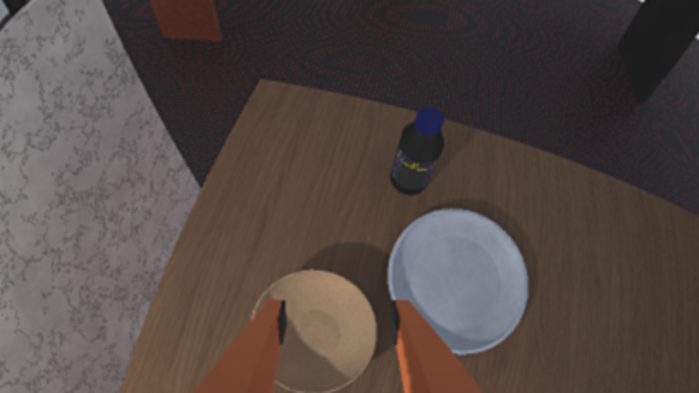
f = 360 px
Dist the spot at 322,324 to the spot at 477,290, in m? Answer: ~0.19 m
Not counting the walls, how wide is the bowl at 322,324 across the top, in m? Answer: ~0.13 m
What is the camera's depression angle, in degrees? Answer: ~61°
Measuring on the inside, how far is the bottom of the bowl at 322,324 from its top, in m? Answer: ~0.04 m
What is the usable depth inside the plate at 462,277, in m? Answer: ~0.02 m
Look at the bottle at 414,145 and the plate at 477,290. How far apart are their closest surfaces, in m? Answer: ~0.04 m
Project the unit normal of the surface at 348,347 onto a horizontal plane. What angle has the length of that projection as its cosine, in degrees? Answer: ~59°
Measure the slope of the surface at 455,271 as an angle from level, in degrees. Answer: ~0°
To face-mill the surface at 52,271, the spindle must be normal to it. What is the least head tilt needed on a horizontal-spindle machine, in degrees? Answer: ~0°
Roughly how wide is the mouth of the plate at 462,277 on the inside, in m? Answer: ~0.17 m
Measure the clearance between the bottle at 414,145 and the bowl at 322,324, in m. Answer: ~0.15 m
